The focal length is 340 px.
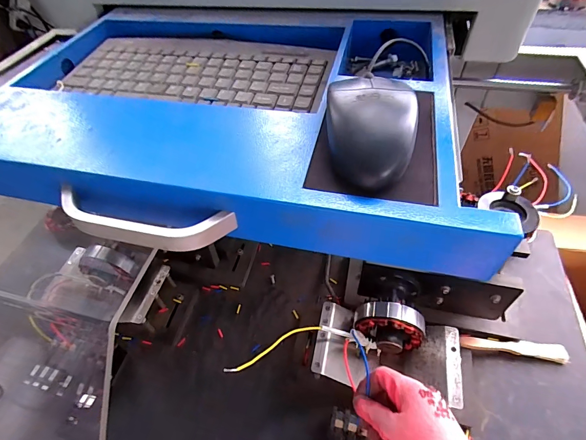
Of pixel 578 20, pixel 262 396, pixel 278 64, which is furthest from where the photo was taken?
pixel 578 20

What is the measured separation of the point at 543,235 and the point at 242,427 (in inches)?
23.08

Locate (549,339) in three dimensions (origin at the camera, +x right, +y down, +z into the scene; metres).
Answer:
(0.370, 0.173, 0.511)

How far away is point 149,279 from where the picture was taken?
1.738 ft

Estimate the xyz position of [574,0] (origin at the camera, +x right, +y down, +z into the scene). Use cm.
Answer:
(70.8, -55.5, 89.4)

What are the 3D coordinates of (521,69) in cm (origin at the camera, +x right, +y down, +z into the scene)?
(28.9, -19.1, 44.6)

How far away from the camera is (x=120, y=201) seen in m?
0.268

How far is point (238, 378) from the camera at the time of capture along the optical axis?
1.568ft

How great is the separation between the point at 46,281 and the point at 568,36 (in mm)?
1313

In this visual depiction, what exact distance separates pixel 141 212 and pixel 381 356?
1.245ft

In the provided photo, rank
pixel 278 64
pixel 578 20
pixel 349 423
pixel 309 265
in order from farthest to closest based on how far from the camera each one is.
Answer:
pixel 578 20, pixel 309 265, pixel 349 423, pixel 278 64

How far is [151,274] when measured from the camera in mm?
535

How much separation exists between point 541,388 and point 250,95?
1.725 feet

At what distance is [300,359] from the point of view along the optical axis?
19.55 inches

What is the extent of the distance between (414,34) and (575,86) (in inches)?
8.13

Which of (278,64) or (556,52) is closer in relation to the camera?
(278,64)

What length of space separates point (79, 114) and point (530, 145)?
1324mm

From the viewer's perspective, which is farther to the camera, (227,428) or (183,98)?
(227,428)

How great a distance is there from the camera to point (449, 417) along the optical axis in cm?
30.9

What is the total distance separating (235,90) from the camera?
0.334 meters

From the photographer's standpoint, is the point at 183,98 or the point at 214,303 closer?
the point at 183,98

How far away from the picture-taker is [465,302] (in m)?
0.467

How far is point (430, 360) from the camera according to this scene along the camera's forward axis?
447 millimetres
